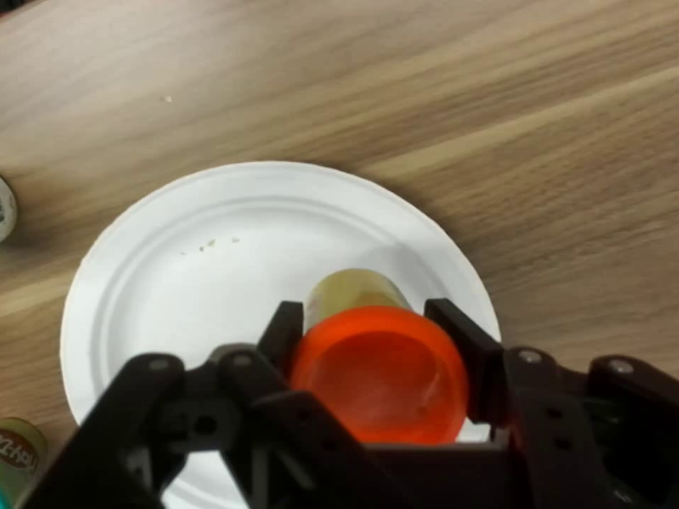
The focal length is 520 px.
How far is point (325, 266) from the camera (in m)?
0.26
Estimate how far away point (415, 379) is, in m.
0.14
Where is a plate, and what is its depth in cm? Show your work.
Location: (224, 246)
Opposite edges: (64, 311), (447, 235)
Size in the image = √((447 − 64)² + (311 − 235)²) = 390 px
True size ≈ 19.5 cm
Depth = focal length × true size ÷ size in the image = 520 × 19.5 ÷ 390 = 26.0 cm
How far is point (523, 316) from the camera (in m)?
0.26
